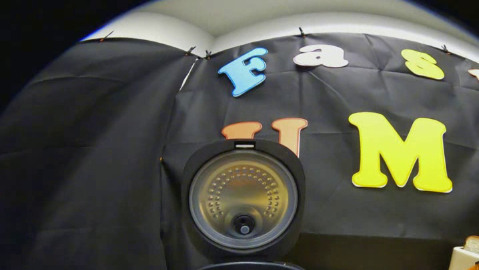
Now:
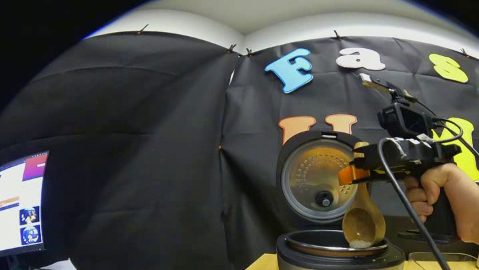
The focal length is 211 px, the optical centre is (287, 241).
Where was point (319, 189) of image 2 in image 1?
[237, 213]
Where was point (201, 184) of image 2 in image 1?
[139, 199]
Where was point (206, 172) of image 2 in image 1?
[145, 186]
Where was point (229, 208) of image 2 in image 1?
[168, 224]
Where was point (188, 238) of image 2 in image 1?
[127, 257]
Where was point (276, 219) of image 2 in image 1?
hidden
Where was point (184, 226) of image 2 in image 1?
[122, 245]
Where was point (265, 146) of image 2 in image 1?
hidden
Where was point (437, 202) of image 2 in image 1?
moved
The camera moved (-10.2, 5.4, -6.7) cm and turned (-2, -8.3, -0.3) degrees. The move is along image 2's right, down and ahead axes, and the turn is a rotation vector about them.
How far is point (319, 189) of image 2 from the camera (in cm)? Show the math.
In image 1: (237, 213)
Lens distortion: too large to triangulate
Depth by eye ~ 43.3 cm
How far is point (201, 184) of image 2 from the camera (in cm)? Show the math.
In image 1: (139, 199)
Lens distortion: too large to triangulate
Depth by eye ~ 73.4 cm
